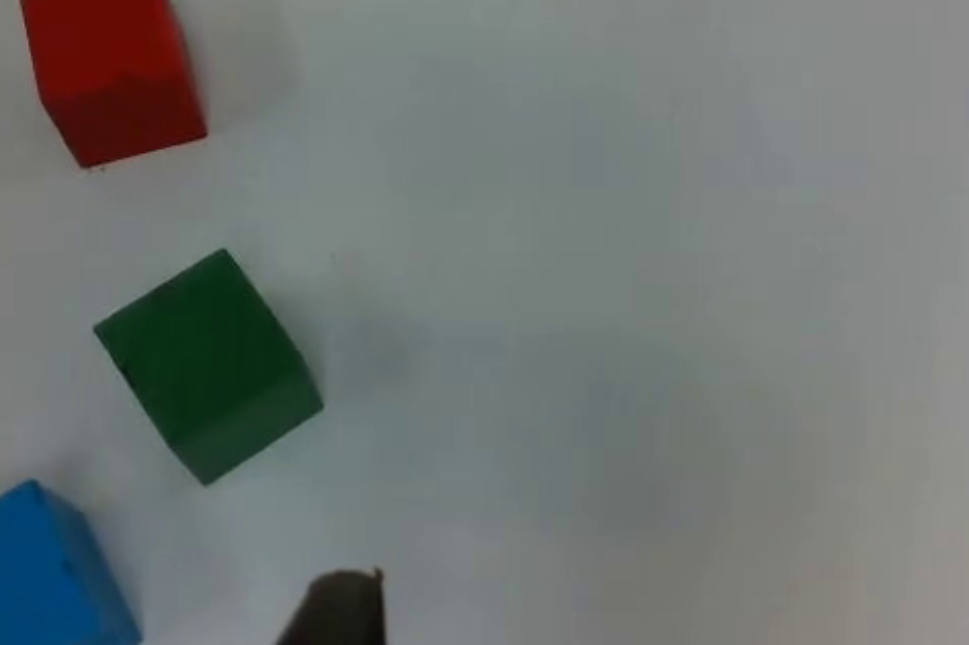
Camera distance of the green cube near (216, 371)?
386 millimetres.
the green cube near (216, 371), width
48 millimetres.
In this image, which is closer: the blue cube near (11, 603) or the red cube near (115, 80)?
The blue cube.
